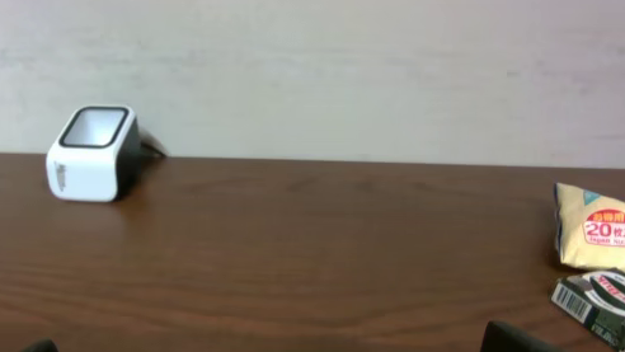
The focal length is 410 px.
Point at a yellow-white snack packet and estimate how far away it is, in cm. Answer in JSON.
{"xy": [612, 229], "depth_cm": 36.8}
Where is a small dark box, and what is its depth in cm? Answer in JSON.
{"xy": [615, 304], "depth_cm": 31.6}
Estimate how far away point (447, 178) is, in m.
0.564
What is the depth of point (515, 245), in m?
0.426
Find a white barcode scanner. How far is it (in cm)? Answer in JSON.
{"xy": [94, 153], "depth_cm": 48.4}
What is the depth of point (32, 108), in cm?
61.7
